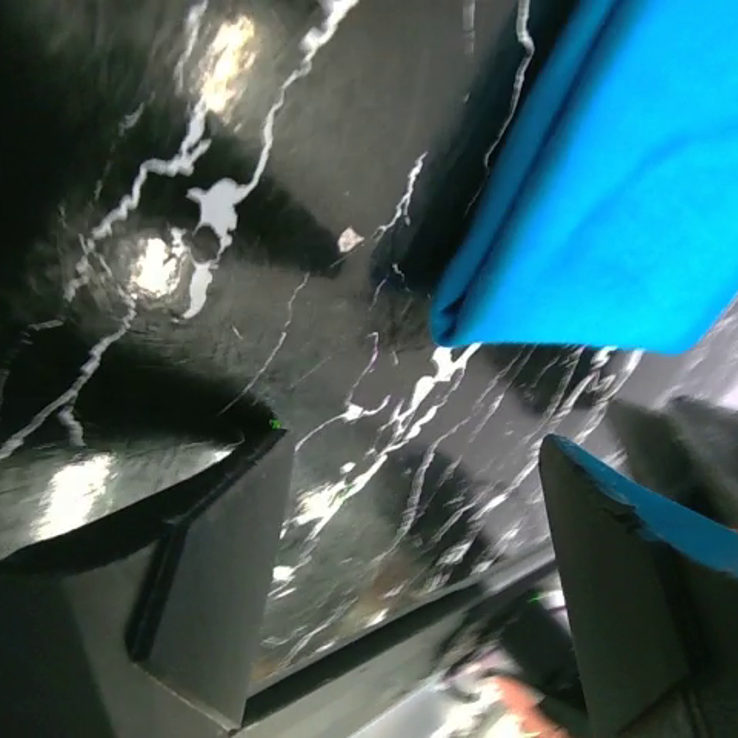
how much left or right till im lined up with the blue cloth at (681, 126)
No need to be exact.

7 cm to the right.

Please estimate how far the blue cloth at (681, 126) lies ahead of the gripper tips along its pointing axis. No need to be exact.

7 cm or so.

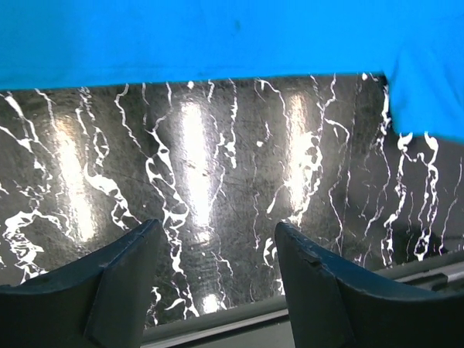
how much left or right till im lined up with the blue cloth at (30, 42)
No need to be exact.

15 cm to the left.

Please estimate how far the blue cloth at (30, 42) lies ahead of the gripper tips along its pointing axis. No need to be exact.

15 cm or so.

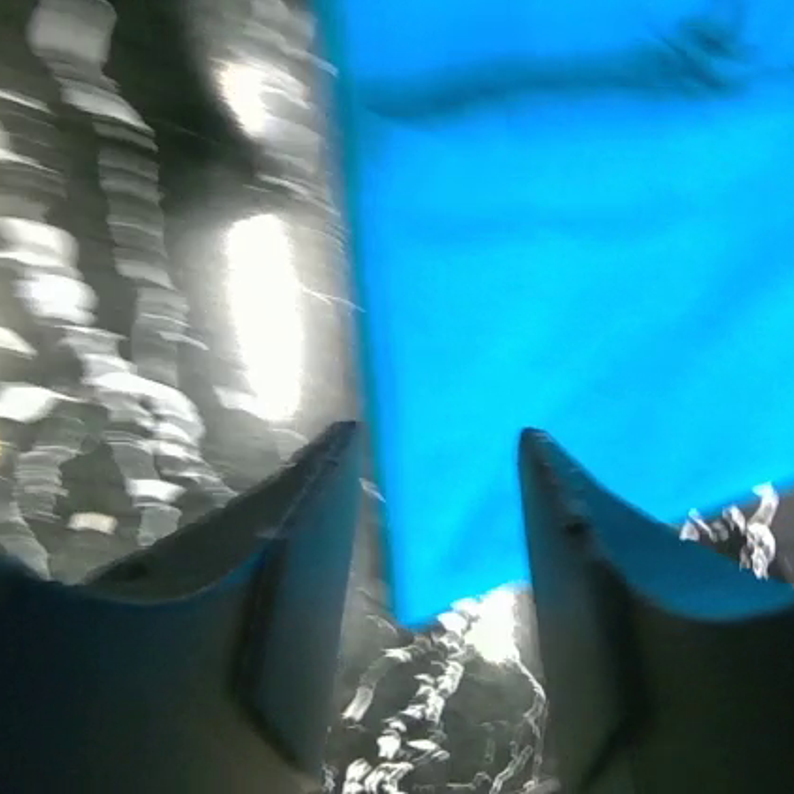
how much left or right till im lined up with the blue cloth at (636, 275)
No need to be exact.

7 cm to the right.

Please estimate how far the blue cloth at (636, 275) lies ahead of the gripper tips along its pointing axis. No need to be exact.

11 cm or so.

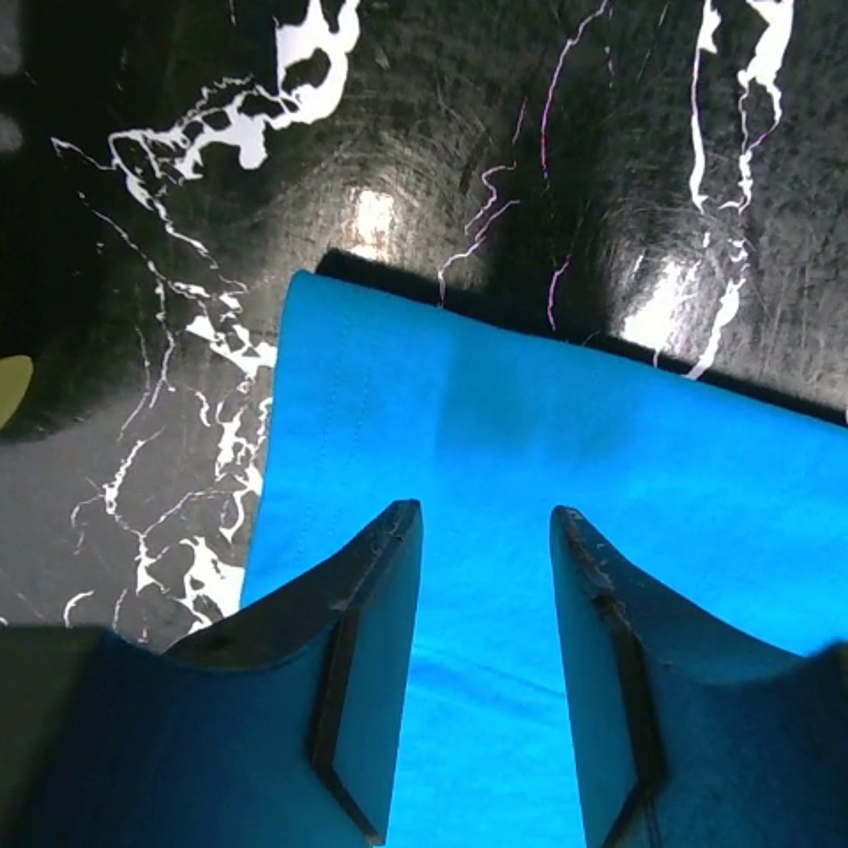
how much left or right till im lined up with the blue cloth at (815, 534)
No need to be exact.

8 cm to the right.

